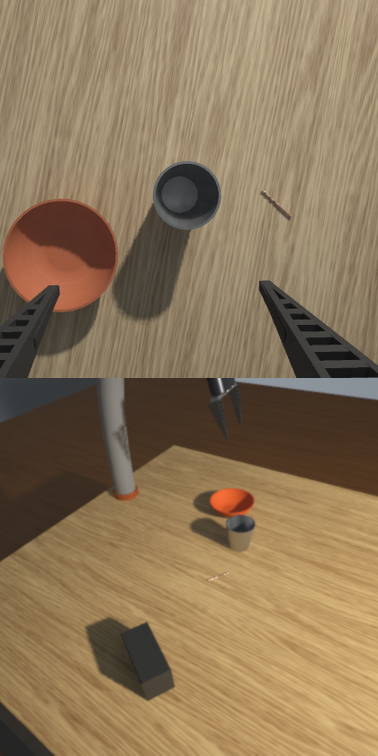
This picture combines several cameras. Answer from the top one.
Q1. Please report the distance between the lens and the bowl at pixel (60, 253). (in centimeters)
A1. ~45.5cm

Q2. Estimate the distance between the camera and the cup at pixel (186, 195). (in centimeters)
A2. ~48.0cm

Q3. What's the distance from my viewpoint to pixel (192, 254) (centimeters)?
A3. ~48.5cm

